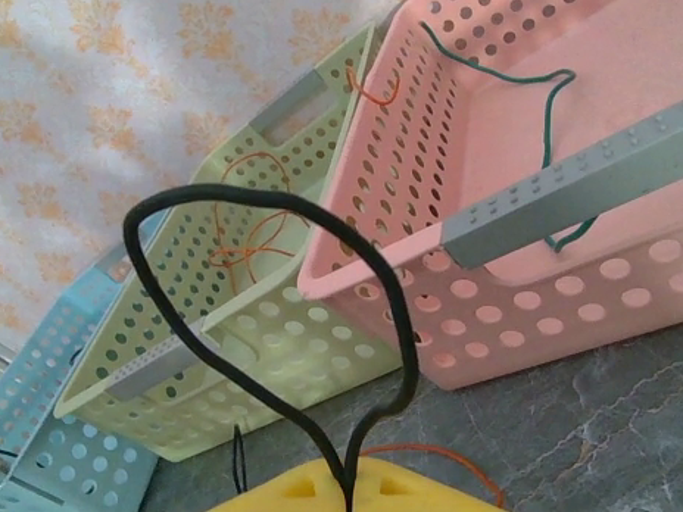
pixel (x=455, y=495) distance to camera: 76 mm
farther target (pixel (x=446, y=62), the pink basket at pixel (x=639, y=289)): pixel (x=446, y=62)
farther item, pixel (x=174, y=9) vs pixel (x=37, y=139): pixel (x=37, y=139)
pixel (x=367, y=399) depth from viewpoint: 278 mm
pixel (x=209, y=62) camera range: 491 mm
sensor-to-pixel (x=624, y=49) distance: 319 mm
